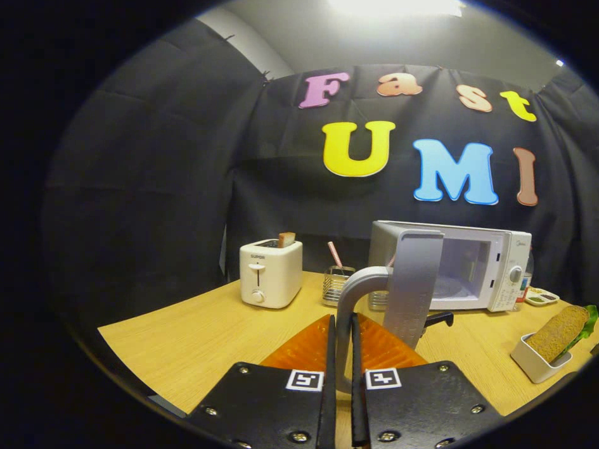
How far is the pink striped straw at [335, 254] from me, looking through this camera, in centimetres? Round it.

58 centimetres

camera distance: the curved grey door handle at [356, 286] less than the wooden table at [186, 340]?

yes

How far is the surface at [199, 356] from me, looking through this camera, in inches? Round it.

10 inches

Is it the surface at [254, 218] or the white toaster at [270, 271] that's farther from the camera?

the surface at [254, 218]

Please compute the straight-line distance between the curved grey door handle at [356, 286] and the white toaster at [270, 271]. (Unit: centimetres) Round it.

35 centimetres

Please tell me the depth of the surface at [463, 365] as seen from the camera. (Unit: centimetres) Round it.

18 centimetres

